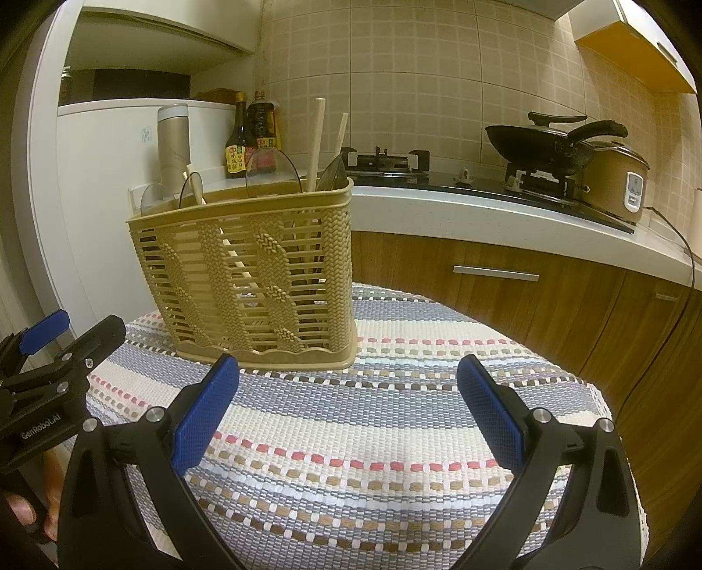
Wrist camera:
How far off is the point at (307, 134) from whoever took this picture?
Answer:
Roughly 83.2 centimeters from the viewpoint.
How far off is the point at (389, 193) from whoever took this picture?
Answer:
Roughly 35.0 centimeters from the viewpoint.
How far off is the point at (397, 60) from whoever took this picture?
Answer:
Roughly 65.0 centimeters from the viewpoint.
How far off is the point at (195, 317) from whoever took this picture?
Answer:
Roughly 19.8 centimeters from the viewpoint.
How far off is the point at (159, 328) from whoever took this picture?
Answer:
Roughly 26.8 centimeters from the viewpoint.
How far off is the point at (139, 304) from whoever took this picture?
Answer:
Roughly 47.2 centimeters from the viewpoint.
